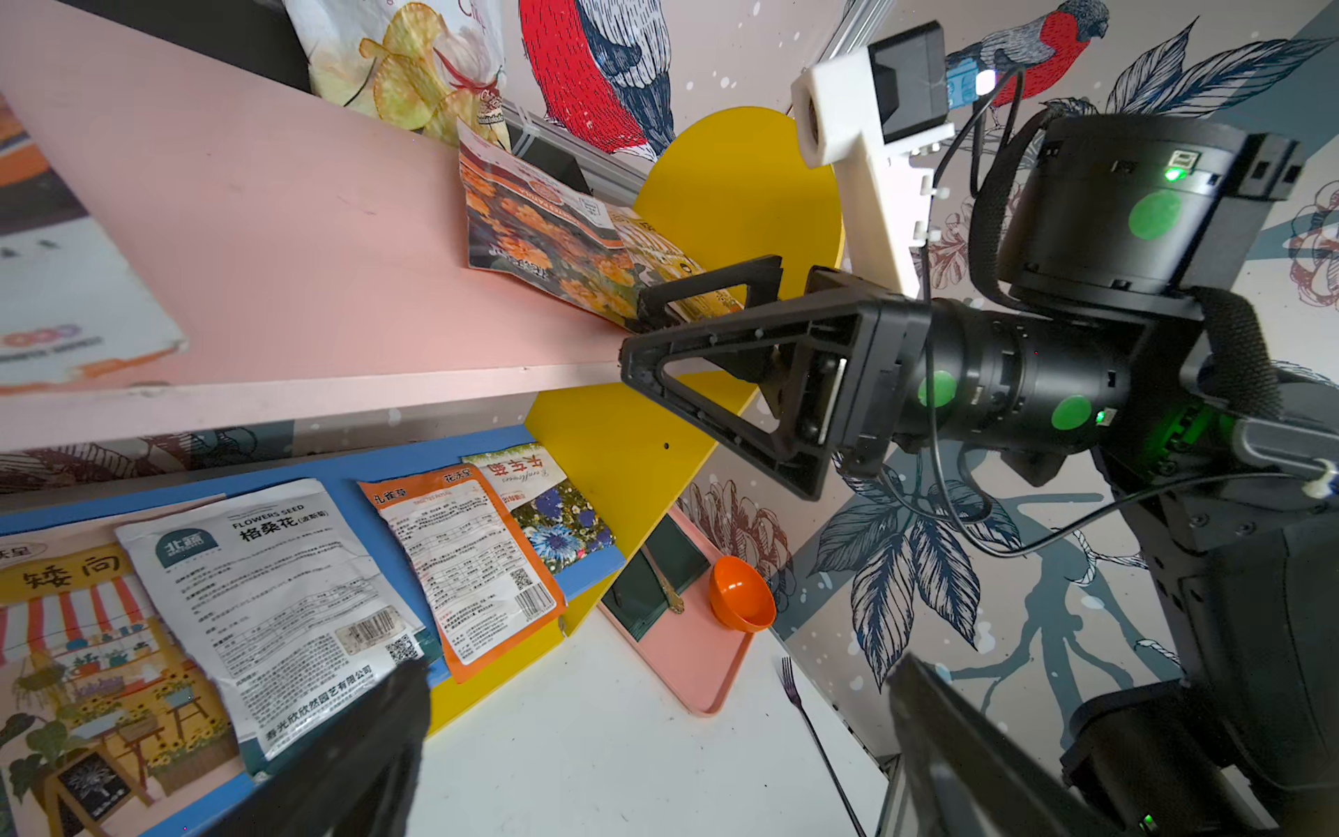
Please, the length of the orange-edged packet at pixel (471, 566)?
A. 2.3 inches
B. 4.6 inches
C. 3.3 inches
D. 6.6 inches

D.

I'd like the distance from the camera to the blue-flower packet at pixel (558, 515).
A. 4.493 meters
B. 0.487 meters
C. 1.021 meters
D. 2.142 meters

B.

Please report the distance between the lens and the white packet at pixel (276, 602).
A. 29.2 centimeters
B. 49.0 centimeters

A.

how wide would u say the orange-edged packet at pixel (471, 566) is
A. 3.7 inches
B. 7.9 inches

A.

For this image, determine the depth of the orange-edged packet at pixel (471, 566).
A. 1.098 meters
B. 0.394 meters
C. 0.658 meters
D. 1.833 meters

B.

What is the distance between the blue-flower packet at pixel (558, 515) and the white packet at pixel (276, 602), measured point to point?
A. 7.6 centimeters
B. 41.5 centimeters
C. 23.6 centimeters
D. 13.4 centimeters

C.

